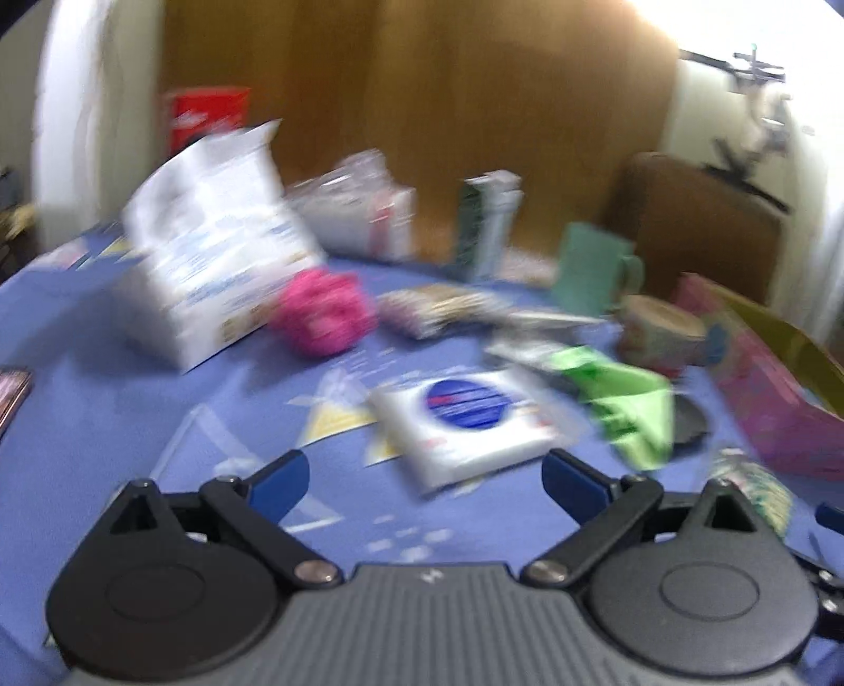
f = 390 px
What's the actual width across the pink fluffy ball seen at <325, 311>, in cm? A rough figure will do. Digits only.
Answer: 6
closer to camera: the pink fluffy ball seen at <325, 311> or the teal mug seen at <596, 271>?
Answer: pink fluffy ball
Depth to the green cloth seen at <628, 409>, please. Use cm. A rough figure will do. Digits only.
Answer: 25
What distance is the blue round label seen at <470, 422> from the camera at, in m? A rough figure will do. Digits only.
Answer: 0.21
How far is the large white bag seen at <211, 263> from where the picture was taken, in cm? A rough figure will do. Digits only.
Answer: 22
